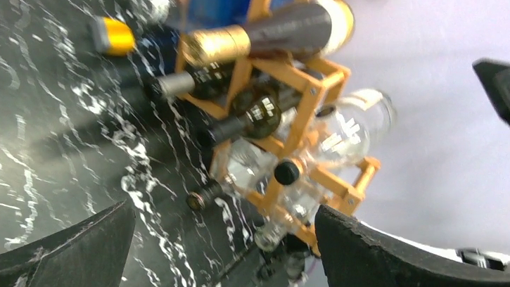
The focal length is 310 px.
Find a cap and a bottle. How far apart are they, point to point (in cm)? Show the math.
Cap: pixel (287, 171), depth ≈ 32.7 cm
Bottle: pixel (305, 31), depth ≈ 35.3 cm
Gap across the image ≈ 16.6 cm
Depth gap = 35.3 - 32.7 = 2.6 cm
Straight-line distance = sqrt(gap across the image^2 + depth gap^2) = sqrt(16.6^2 + 2.6^2) = 16.8 cm
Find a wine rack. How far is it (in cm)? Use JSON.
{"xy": [320, 89], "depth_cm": 36.4}
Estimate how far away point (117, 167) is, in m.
0.411
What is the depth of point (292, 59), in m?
0.385
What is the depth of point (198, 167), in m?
0.520
